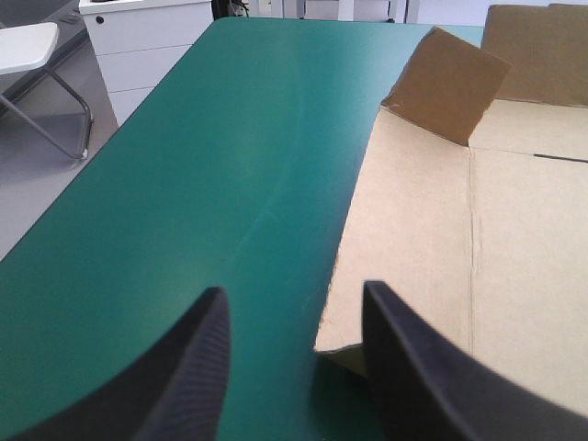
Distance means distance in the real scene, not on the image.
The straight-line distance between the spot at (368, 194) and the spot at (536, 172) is 6.8 in.
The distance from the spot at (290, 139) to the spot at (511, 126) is 8.9 in.
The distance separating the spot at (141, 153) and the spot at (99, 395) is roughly 15.7 in.
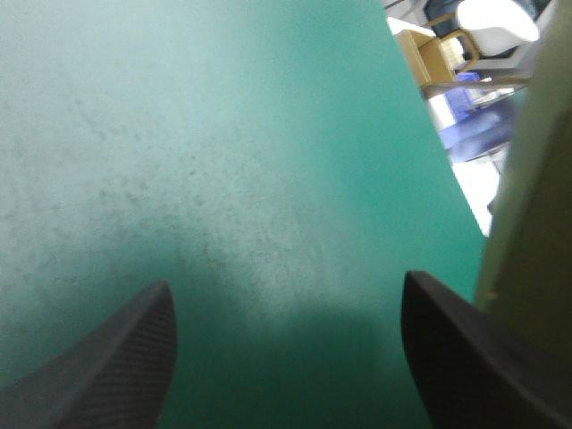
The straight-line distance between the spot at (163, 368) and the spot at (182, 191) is 10.4 in.
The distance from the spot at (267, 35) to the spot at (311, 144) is 5.9 in.
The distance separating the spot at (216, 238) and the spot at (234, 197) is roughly 1.9 in.
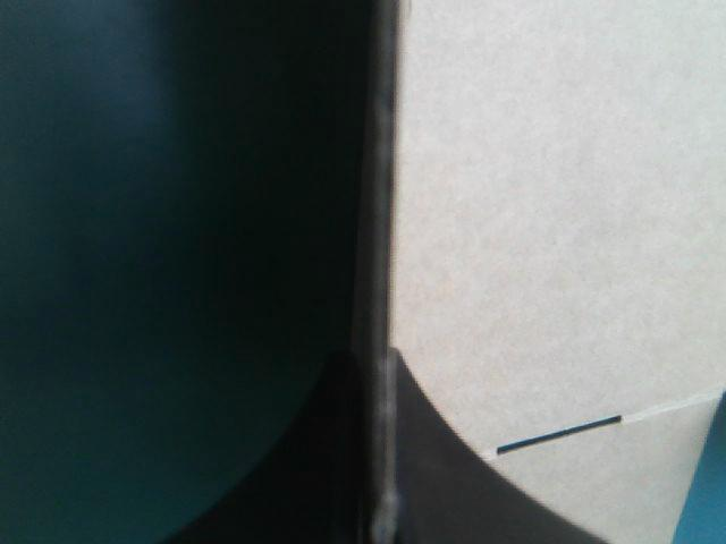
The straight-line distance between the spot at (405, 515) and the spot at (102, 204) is 3.7 in.
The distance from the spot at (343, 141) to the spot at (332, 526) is 3.9 in.
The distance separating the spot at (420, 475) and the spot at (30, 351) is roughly 3.9 in.
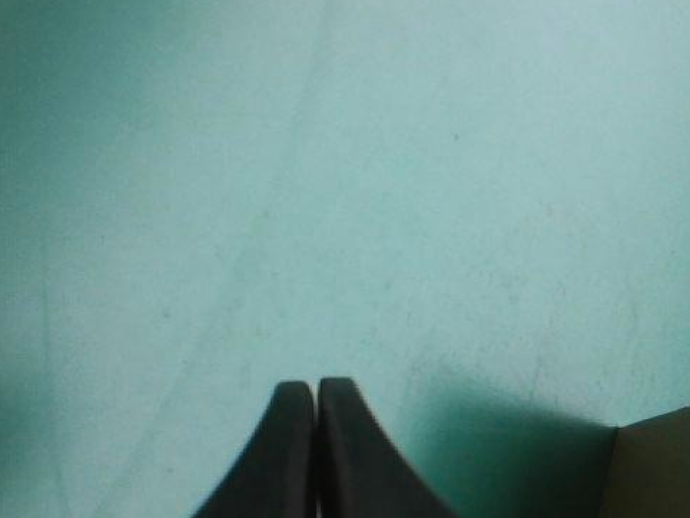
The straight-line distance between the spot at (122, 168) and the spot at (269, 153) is 2.4 in.
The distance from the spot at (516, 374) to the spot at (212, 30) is 7.9 in.
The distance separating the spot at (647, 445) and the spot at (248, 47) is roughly 9.5 in.
